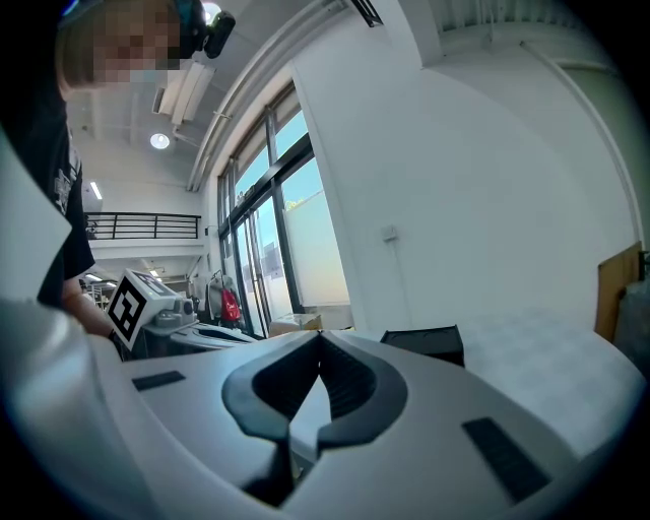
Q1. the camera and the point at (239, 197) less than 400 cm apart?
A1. yes

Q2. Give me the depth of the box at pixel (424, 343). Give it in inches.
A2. Somewhere near 14 in.

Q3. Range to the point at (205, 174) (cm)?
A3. About 371 cm from the camera.

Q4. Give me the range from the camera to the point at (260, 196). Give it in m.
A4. Maybe 2.24 m.

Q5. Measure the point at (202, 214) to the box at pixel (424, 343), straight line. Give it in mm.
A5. The distance is about 5605 mm.

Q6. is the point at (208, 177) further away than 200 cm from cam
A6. yes

